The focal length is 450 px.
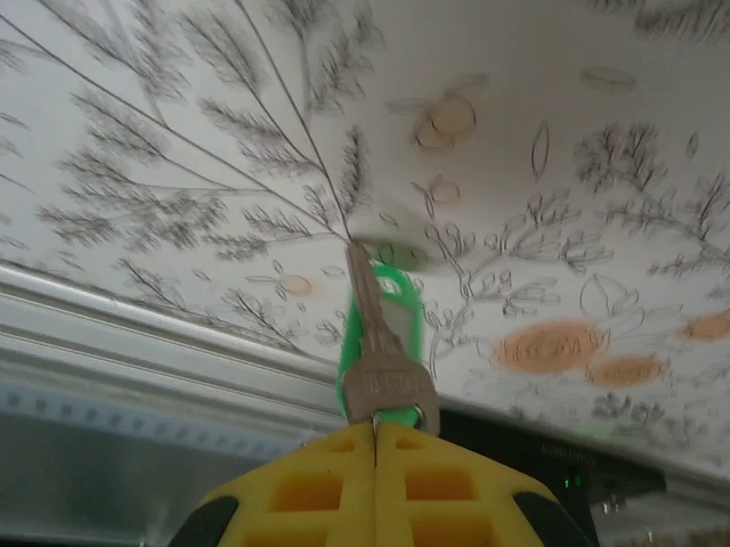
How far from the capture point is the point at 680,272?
129mm

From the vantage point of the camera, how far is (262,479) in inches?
2.66

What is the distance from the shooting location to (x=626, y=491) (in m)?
0.294

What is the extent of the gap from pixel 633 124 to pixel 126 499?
432 millimetres

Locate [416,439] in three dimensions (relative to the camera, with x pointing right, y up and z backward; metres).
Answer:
(0.009, -0.030, -0.080)

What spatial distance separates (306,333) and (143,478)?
0.785ft

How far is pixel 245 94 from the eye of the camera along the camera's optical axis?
0.088 meters

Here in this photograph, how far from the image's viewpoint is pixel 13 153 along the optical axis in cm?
9.9

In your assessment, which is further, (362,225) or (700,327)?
(700,327)

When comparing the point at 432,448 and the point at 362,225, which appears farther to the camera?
the point at 362,225

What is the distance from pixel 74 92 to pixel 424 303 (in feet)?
0.345

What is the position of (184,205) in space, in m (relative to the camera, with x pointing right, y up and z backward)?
(-0.046, 0.017, -0.112)

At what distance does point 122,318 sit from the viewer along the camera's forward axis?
0.500ft

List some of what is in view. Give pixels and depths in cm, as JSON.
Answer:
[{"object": "green-headed key", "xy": [386, 382], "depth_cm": 9.9}]

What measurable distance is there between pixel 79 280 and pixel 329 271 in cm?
7.8

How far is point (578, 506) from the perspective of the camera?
25.1cm

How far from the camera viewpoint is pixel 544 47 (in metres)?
0.080

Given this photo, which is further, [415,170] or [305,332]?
[305,332]
